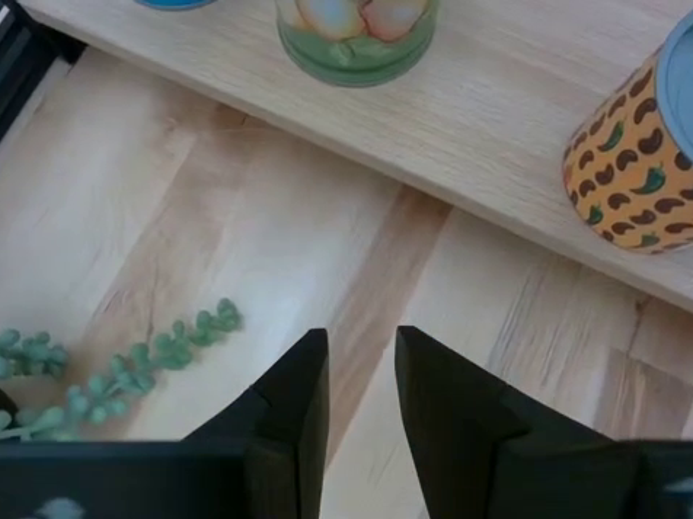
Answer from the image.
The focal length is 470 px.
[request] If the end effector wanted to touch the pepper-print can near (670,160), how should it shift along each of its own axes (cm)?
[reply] 8.8 right / 3.9 up / 3.5 forward
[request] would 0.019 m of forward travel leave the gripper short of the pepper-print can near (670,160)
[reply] Yes.
